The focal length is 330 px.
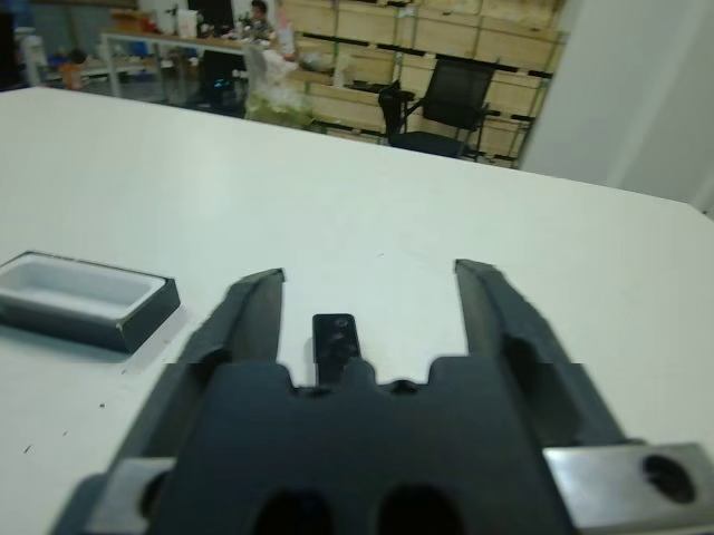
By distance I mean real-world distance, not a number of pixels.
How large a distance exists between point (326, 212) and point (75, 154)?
0.341 metres

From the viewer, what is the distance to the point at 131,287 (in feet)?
0.671

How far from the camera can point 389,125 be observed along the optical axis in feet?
7.607

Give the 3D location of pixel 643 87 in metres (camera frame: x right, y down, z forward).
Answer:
(1.484, -1.075, 1.744)

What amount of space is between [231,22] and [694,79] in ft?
12.339

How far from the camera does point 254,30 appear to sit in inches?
127.52

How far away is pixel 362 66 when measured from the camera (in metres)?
2.772

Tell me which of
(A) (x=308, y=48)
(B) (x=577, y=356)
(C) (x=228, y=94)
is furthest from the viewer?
(C) (x=228, y=94)

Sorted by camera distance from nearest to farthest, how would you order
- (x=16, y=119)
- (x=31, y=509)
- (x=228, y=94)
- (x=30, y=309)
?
(x=31, y=509), (x=30, y=309), (x=16, y=119), (x=228, y=94)

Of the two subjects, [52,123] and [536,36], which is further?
[536,36]

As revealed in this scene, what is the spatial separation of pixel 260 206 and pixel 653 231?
0.524 meters

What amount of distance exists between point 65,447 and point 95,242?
0.623 ft

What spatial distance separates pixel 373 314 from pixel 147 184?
0.312 metres

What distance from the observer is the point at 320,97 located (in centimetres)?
262.1

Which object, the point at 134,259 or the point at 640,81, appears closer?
the point at 134,259

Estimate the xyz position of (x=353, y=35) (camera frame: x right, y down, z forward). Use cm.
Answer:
(-12.6, -204.7, 268.5)

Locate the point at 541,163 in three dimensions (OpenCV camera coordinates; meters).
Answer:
(1.265, -0.898, 2.417)

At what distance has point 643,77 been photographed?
1737 mm

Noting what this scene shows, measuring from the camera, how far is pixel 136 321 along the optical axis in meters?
0.186

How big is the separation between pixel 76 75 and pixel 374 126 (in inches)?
141.40

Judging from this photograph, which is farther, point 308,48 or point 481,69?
point 308,48

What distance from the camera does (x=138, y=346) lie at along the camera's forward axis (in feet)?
0.625

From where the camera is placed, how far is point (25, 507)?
0.120 metres
